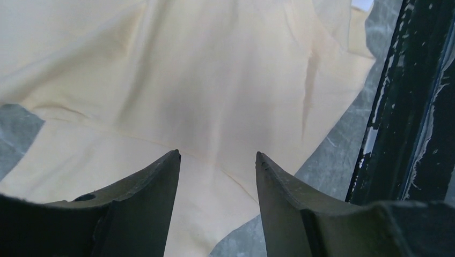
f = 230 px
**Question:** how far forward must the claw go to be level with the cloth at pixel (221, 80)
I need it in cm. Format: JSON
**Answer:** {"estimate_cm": 10.1}

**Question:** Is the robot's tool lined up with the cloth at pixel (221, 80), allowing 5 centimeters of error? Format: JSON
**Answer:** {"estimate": true}

